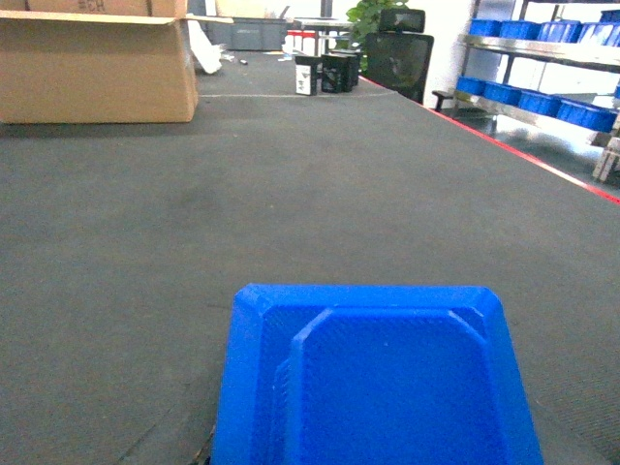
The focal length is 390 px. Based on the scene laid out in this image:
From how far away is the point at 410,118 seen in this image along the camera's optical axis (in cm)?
119.9

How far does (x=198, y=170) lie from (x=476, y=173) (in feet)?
1.861

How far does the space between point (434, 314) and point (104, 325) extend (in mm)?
407

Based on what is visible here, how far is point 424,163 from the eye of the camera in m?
0.863

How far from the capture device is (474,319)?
67 mm

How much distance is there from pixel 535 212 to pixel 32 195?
2.771 feet

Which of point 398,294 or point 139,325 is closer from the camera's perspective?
point 398,294

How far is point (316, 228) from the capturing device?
1.910 ft

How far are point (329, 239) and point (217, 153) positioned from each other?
1.401ft

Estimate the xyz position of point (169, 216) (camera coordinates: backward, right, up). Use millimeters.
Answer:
(-600, -228, 41)

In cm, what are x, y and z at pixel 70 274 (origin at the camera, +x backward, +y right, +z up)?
(-46.4, -29.4, -3.8)

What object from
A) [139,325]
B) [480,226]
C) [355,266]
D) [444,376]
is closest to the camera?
[444,376]

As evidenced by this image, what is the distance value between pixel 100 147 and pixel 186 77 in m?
0.297

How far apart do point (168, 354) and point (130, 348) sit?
0.038m

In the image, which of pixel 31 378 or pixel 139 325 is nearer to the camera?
pixel 31 378

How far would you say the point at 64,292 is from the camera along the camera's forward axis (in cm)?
43.4

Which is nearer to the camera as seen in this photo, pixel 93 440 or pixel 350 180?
pixel 93 440

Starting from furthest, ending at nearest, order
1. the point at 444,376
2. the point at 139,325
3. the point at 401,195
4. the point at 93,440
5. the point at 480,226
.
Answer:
1. the point at 401,195
2. the point at 480,226
3. the point at 139,325
4. the point at 93,440
5. the point at 444,376

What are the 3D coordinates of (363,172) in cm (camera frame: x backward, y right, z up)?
(-79.4, 9.3, 14.2)

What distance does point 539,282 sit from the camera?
0.486 meters

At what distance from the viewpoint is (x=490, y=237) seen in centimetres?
57.9

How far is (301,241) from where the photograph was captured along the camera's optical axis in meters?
0.549

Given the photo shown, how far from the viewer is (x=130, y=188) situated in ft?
2.245
